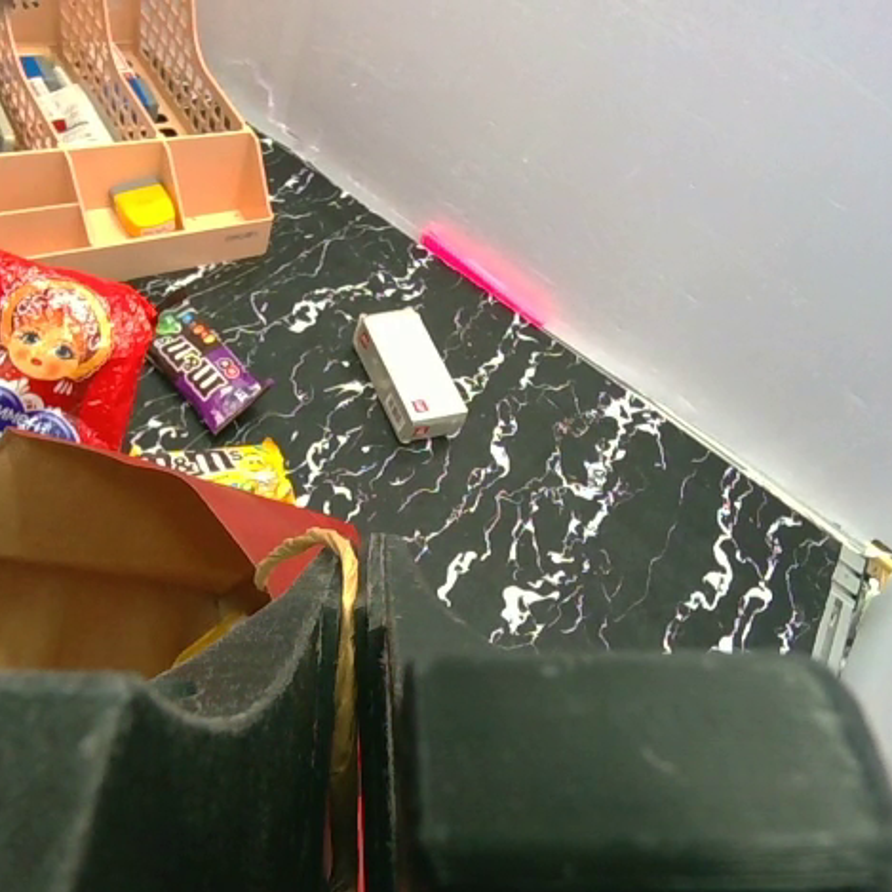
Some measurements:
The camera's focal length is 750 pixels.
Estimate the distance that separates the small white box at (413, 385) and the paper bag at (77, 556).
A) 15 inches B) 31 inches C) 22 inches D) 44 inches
A
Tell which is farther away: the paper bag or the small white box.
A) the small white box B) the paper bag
A
